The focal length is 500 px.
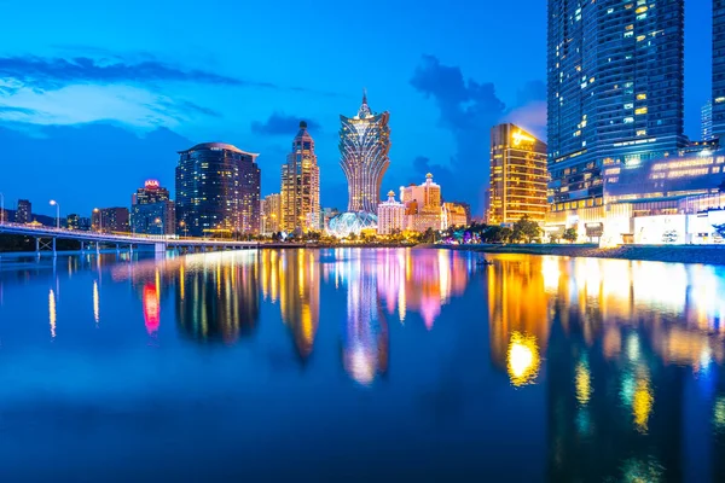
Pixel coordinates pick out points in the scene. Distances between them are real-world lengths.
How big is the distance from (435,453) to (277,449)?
314 centimetres

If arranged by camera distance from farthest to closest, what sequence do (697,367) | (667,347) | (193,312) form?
(193,312)
(667,347)
(697,367)

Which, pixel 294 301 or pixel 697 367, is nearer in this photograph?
pixel 697 367

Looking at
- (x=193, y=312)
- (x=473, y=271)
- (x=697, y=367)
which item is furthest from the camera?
(x=473, y=271)

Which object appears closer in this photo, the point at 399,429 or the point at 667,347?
the point at 399,429

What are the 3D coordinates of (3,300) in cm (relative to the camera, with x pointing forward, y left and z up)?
(3391, 2461, -401)

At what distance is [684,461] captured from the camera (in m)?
9.06

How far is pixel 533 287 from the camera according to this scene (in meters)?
38.2

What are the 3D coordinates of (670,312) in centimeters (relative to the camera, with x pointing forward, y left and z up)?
(2580, -1601, -368)

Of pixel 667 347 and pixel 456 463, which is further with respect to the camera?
pixel 667 347

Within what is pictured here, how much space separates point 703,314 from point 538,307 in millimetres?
7818

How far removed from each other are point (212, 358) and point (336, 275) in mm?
34798

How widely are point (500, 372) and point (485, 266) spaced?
176ft

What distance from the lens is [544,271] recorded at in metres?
56.3

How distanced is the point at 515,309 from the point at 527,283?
1590 cm

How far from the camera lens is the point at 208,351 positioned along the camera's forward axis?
18172mm

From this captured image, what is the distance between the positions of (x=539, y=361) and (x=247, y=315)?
606 inches

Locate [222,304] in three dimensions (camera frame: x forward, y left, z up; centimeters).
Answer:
(3006, 847, -385)

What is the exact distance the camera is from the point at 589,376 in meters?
14.5

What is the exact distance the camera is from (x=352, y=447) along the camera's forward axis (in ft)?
32.8

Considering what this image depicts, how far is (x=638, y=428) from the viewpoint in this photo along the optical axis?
10586 mm

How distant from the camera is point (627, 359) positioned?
16.3 m

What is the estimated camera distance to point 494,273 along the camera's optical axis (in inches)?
2142
